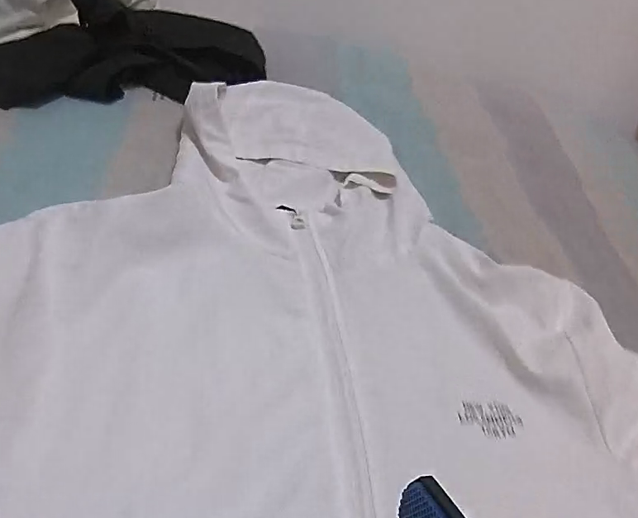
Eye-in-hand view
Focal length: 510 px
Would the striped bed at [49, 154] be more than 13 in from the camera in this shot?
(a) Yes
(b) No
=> (a) Yes
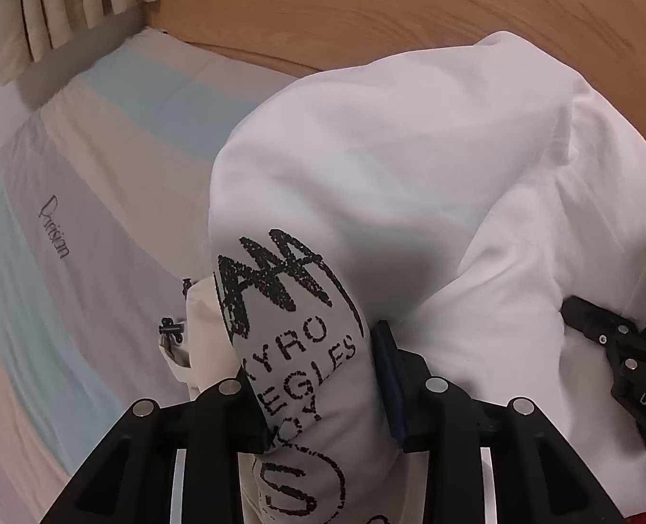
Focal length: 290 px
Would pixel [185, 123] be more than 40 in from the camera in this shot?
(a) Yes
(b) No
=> (b) No
